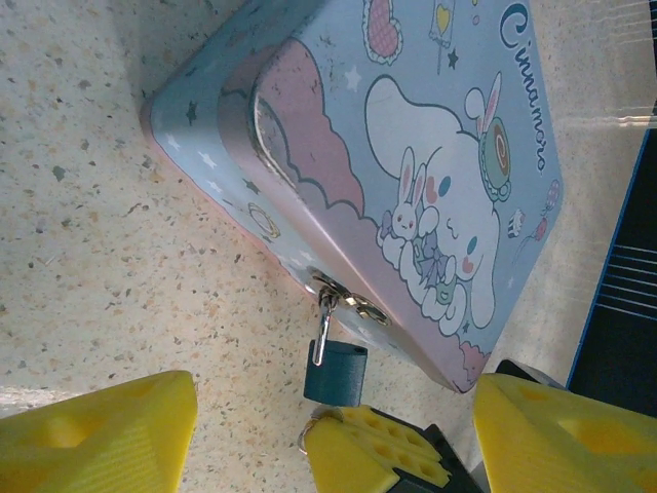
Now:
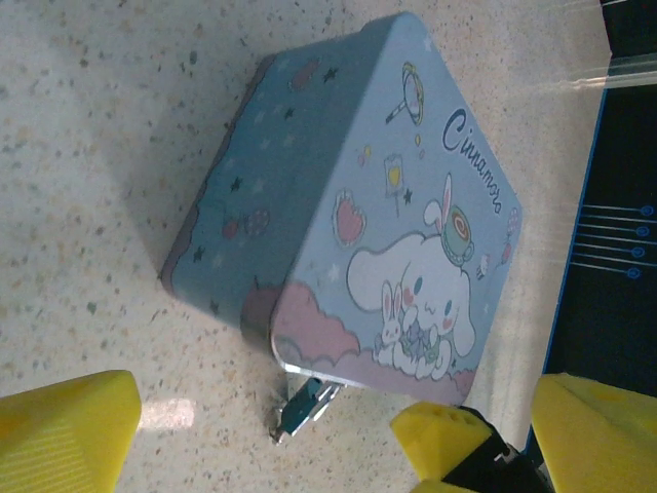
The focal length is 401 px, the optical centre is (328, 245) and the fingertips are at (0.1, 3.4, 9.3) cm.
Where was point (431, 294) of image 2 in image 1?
[457, 211]
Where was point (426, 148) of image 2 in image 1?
[481, 17]
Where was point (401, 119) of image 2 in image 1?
out of view
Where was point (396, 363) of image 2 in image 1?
[403, 270]
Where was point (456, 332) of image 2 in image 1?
[475, 286]
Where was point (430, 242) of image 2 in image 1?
[467, 141]
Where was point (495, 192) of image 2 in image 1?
[541, 142]
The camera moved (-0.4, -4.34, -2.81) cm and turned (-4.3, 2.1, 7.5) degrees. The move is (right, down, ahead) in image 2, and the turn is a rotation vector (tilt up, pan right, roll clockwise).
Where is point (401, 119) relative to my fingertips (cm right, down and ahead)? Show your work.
Same point in image 1: out of view, so can't triangulate
Depth ≈ 14.4 cm
Right of the camera = (x - centre x) × depth / focal length = (401 - 328) × 14.4 / 401 = 2.6 cm
Down from the camera = (y - centre y) × depth / focal length = (119 - 245) × 14.4 / 401 = -4.5 cm
From the fingertips = (right, down, depth) - fingertips = (2.6, -4.5, 14.4) - (0.1, 3.4, 9.3) = (2.5, -7.9, 5.1) cm
Between the fingers? no
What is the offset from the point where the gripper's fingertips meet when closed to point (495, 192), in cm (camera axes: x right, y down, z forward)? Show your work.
Same point in image 1: (541, 142)
Lens distortion: small
Without the rotation = (541, 142) rotated by (4.3, -2.1, -7.5) degrees = (510, 85)
Parallax in y = 85 - 192 = -107 px
Pixels from centre = 85 - 245 = -160 px
Depth = (focal length × move down - pixels from centre × move ahead) / parallax = (401 × (-4.34) - (-160) × (-2.81)) / (-107) = (-1740.34 - 449.6) / (-107) = -2189.94 / (-107) = 20.5 cm
Right of the camera = (x - centre x) × depth / focal length = (495 - 328) × 20.5 / 401 = 8.5 cm
Down from the camera = (y - centre y) × depth / focal length = (192 - 245) × 20.5 / 401 = -2.7 cm
From the fingertips = (right, down, depth) - fingertips = (8.5, -2.7, 20.5) - (0.1, 3.4, 9.3) = (8.4, -6.1, 11.2) cm
Between the fingers? no
